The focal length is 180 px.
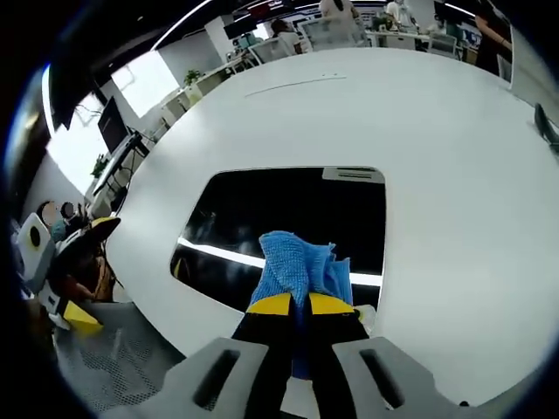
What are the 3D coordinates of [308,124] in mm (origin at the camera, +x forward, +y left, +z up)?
(264, -31, 138)

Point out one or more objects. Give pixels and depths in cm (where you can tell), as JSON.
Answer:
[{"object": "mirror", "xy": [288, 218]}, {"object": "cloth", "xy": [301, 266], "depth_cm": 10.9}]

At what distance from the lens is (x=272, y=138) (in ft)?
0.891

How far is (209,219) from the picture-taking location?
8.32 inches

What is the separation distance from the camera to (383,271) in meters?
0.119

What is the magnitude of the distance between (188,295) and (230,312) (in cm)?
6.1

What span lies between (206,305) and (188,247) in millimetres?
78

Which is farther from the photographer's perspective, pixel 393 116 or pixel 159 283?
pixel 393 116

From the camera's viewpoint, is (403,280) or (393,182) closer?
(403,280)

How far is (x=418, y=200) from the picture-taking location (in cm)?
14.3

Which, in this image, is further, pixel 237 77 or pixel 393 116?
pixel 237 77

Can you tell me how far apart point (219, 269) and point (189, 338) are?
3.44 inches

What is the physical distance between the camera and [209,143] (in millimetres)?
349

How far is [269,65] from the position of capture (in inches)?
30.45

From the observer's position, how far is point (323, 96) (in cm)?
31.5

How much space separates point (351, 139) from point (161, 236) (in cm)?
31.2

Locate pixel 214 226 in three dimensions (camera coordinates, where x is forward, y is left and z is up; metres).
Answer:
(0.201, 0.086, -0.017)

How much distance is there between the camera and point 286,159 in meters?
0.230
